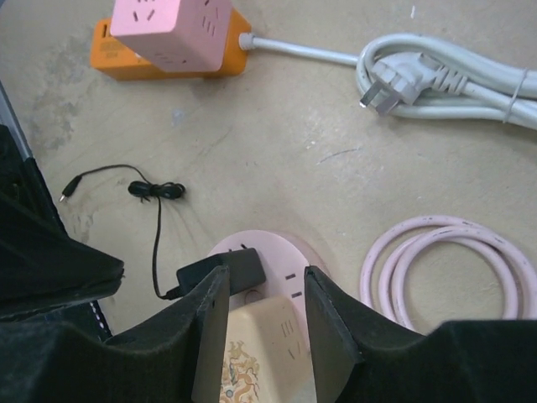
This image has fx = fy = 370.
Input: Would the fingers be to the right of the orange USB strip in this picture? (yes/no)
Output: yes
Input: If the goal is to move the gripper toward the pink adapter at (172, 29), is the correct sideways direction left or right?
Output: left
